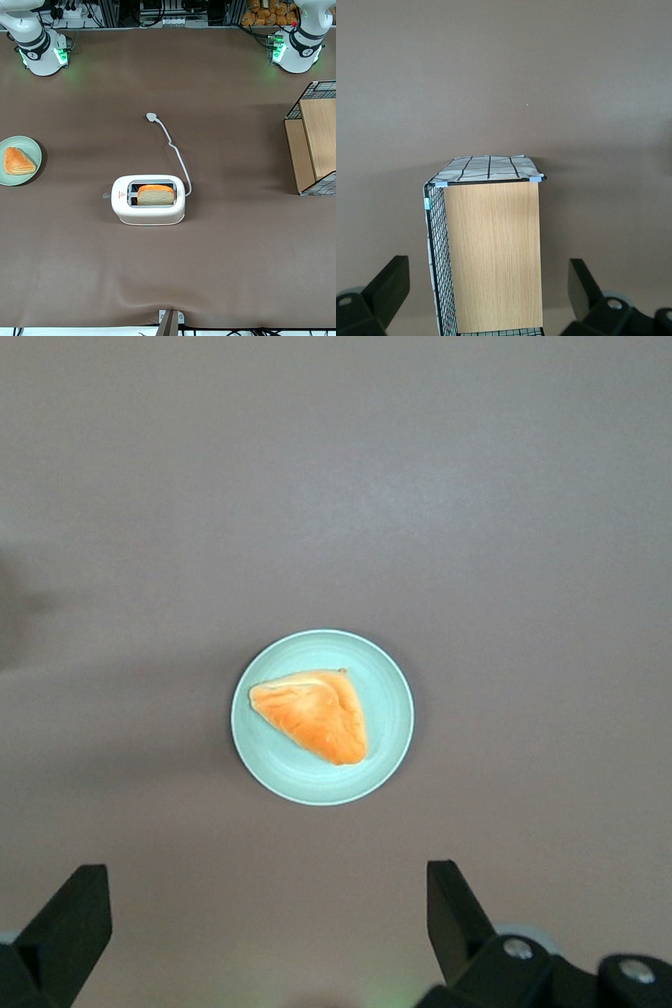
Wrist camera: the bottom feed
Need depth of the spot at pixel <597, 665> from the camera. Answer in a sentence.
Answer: Its depth is about 0.621 meters.
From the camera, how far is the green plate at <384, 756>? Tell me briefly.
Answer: Somewhere near 0.611 meters.
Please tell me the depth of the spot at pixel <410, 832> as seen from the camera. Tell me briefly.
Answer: Roughly 0.642 meters from the viewpoint.
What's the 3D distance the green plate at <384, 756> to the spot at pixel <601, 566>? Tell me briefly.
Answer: Roughly 0.316 meters in a straight line.
